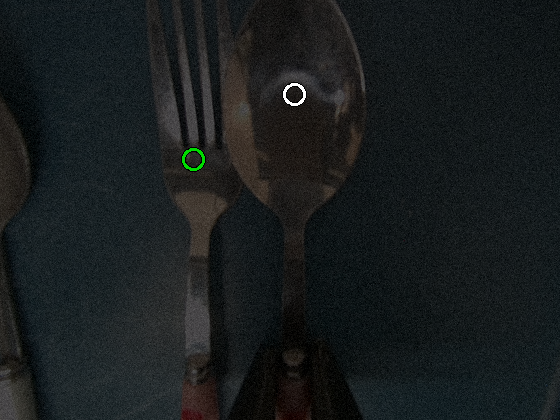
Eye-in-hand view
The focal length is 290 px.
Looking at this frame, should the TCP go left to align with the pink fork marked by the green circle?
Yep.
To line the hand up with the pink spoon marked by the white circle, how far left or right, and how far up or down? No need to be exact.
Left: 0 cm and up: 8 cm.
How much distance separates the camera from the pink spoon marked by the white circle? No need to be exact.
Approx. 7 cm.
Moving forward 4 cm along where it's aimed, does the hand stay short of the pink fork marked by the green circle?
Nope.
